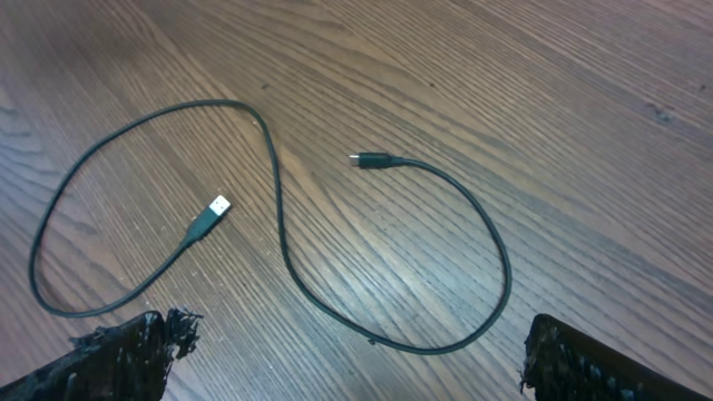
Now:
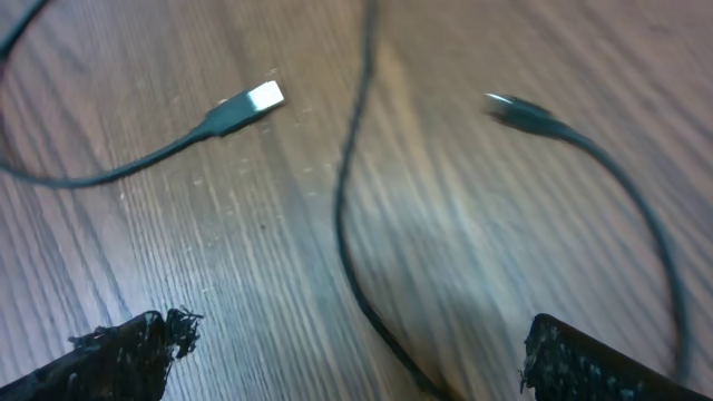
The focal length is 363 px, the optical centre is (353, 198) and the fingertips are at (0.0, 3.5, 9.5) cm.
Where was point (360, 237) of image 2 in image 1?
[305, 267]
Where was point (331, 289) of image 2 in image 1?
[299, 305]
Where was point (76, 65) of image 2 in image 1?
[89, 230]
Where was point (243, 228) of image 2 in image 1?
[232, 290]
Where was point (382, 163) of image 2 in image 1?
[304, 218]
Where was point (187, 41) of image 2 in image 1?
[161, 188]
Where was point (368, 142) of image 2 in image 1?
[291, 208]
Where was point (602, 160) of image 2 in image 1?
[426, 168]
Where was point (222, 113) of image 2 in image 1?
[196, 225]
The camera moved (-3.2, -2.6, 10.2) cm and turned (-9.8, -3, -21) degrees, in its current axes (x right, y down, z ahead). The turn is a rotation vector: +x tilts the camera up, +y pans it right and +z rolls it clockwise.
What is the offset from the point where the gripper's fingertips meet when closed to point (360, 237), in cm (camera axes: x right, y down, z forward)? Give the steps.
In image 1: (305, 267)
Lens distortion: small
Corrected for the turn = (305, 267) rotated by (9.8, 3, 21) degrees = (314, 187)
Parallax in y = 187 - 237 = -50 px
Pixels from centre = 187 - 198 = -11 px
Depth = (focal length × move down - pixels from centre × move ahead) / parallax = (363 × (-2.6) - (-11) × 10.2) / (-50) = (-943.8 - (-112.2)) / (-50) = -831.6 / (-50) = 16.6 cm
Right of the camera = (x - centre x) × depth / focal length = (360 - 353) × 16.6 / 363 = 0.3 cm
Down from the camera = (y - centre y) × depth / focal length = (237 - 198) × 16.6 / 363 = 1.8 cm
From the fingertips = (right, down, depth) - fingertips = (0.3, 1.8, 16.6) - (0.0, 3.5, 9.5) = (0.3, -1.7, 7.1) cm
Would the fingertips close on that exact spot? no
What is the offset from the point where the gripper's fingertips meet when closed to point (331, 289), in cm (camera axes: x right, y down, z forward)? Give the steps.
In image 1: (299, 305)
Lens distortion: small
Corrected for the turn = (299, 305) rotated by (9.8, 3, 21) degrees = (297, 219)
Parallax in y = 219 - 289 = -70 px
Pixels from centre = 219 - 198 = 21 px
Depth = (focal length × move down - pixels from centre × move ahead) / parallax = (363 × (-2.6) - 21 × 10.2) / (-70) = (-943.8 - 214.2) / (-70) = -1158 / (-70) = 16.5 cm
Right of the camera = (x - centre x) × depth / focal length = (331 - 353) × 16.5 / 363 = -1.0 cm
Down from the camera = (y - centre y) × depth / focal length = (289 - 198) × 16.5 / 363 = 4.1 cm
From the fingertips = (right, down, depth) - fingertips = (-1.0, 4.1, 16.5) - (0.0, 3.5, 9.5) = (-1.0, 0.6, 7.0) cm
Would the fingertips close on that exact spot? no
